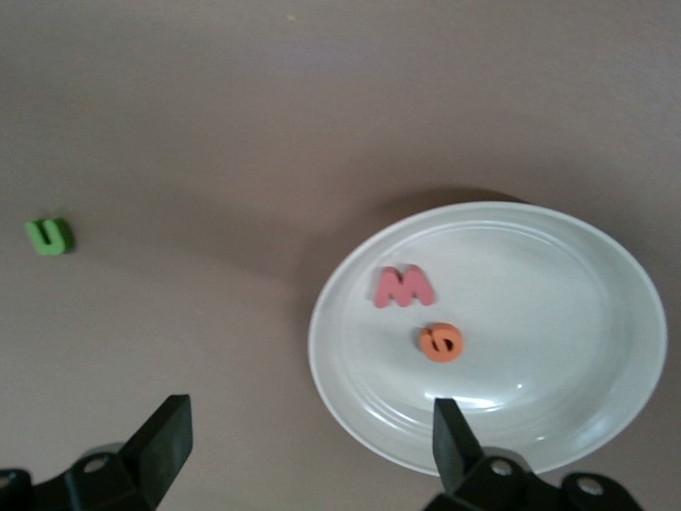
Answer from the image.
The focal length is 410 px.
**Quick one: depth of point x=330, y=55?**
about 20.5 cm

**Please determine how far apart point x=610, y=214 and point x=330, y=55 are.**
about 16.8 cm

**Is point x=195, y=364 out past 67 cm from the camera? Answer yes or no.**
no

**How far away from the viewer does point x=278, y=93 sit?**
about 21.6 cm

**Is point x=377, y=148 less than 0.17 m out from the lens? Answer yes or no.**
no

